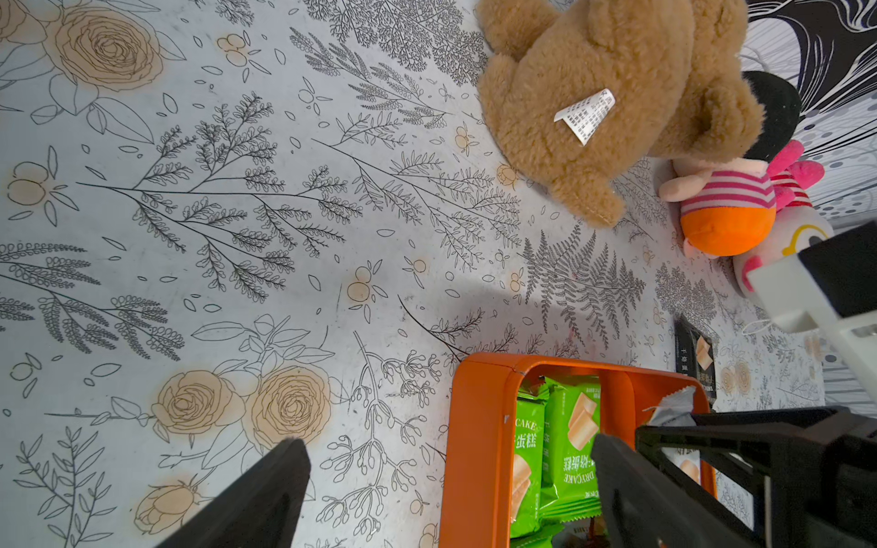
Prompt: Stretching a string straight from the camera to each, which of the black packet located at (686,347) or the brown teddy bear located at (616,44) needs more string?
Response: The black packet

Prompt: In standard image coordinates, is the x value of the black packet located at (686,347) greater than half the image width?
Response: Yes

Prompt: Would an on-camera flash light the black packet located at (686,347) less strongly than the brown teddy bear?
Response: Yes

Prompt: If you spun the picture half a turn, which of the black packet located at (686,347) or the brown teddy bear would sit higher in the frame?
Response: The black packet

